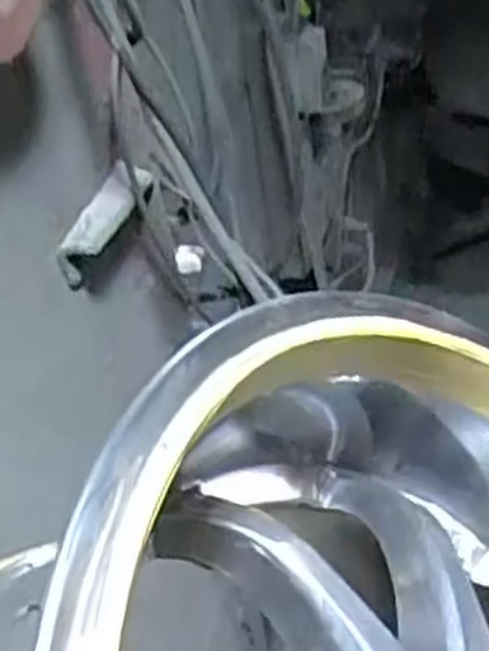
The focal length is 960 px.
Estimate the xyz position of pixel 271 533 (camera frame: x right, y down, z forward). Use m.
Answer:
(0.011, 0.087, 0.399)

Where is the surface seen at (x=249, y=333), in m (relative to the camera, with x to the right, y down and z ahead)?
(0.002, 0.003, 0.369)

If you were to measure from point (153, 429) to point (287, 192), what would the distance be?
3.276 feet

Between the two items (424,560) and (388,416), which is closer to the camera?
(424,560)

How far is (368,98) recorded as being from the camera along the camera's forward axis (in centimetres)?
156.2

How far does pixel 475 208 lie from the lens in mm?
1889

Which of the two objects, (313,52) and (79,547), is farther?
(313,52)

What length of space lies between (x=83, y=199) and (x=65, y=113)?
0.07 meters

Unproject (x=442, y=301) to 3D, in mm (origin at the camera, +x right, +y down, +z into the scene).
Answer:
(379, -46, 1834)

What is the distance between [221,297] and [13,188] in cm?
28.1

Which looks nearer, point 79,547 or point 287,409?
point 79,547

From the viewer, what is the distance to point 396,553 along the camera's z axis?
44.8 centimetres

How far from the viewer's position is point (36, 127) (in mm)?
657

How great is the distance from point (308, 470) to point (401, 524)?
0.06m

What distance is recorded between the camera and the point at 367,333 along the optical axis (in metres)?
0.42

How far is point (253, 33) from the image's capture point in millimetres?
1150

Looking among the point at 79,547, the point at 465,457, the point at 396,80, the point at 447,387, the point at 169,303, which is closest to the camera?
the point at 79,547

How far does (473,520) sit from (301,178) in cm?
84.2

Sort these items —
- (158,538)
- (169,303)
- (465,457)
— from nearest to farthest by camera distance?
(158,538) < (465,457) < (169,303)

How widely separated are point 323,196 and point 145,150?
0.67m

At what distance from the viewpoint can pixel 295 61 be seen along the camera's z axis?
1236mm

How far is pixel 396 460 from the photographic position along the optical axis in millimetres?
524

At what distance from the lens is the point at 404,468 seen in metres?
0.53
